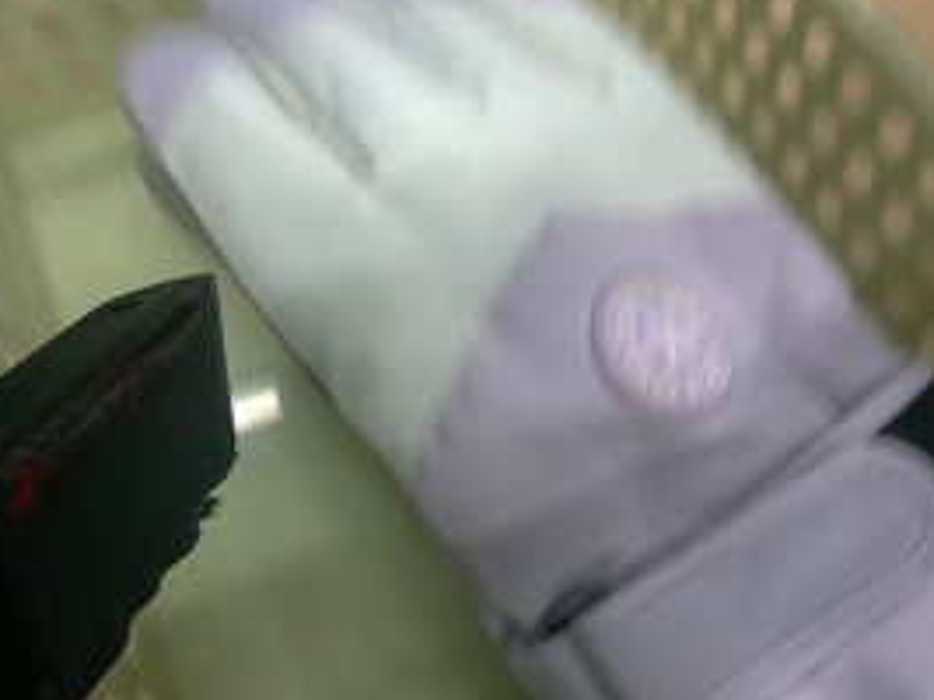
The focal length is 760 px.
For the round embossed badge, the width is 2.9cm.
